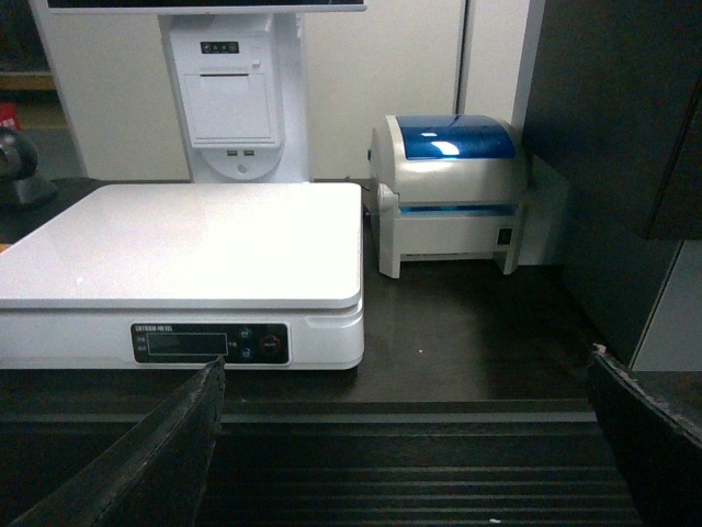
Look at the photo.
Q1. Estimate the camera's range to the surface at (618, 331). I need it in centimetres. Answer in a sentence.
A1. From the lens, the surface at (618, 331) is about 42.6 centimetres away.

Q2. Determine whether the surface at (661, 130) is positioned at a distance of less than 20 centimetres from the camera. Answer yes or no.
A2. no

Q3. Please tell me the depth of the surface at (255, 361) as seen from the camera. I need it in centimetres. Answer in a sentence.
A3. The surface at (255, 361) is at a depth of 37.2 centimetres.

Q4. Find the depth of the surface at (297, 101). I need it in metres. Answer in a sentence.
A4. The z-distance from the camera to the surface at (297, 101) is 0.623 metres.

